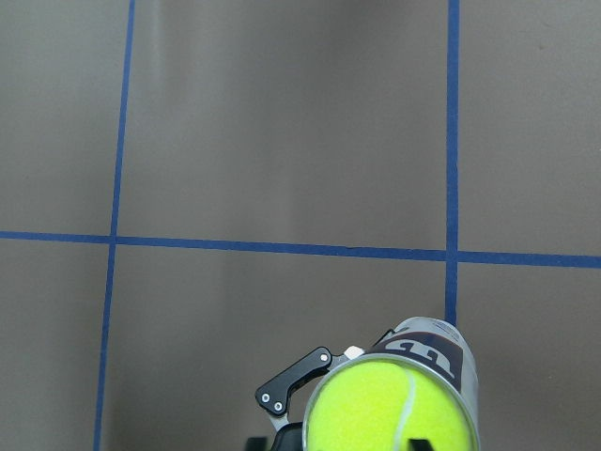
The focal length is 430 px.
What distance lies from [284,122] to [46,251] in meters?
0.371

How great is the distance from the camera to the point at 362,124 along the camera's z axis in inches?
17.12

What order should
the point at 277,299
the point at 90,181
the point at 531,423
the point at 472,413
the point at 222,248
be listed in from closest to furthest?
the point at 472,413 → the point at 531,423 → the point at 277,299 → the point at 222,248 → the point at 90,181

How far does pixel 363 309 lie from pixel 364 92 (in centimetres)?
21.6

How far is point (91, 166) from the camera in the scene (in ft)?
1.841

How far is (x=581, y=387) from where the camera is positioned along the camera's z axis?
13.79 inches

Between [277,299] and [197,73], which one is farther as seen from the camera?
[197,73]

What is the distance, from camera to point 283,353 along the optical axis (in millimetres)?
446

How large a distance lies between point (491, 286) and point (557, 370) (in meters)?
0.084

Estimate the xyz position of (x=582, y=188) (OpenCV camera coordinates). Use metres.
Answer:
(0.236, -0.030, 0.362)

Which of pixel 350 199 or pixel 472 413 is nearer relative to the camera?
pixel 472 413

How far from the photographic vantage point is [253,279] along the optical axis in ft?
1.526

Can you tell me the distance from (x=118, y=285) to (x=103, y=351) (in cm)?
8.4

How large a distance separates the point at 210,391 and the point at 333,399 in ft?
1.106

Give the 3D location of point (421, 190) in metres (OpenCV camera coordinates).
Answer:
(0.114, -0.032, 0.409)

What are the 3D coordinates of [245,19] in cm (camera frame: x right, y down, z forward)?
(-6.3, -23.4, 49.4)

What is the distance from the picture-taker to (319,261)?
0.439 meters

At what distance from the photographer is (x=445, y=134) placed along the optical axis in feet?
1.329

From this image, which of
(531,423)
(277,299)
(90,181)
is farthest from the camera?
(90,181)

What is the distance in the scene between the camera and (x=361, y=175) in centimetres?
43.1

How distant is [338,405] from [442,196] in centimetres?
27.5

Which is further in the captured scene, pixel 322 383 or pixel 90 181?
pixel 90 181

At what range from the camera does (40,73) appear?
610mm
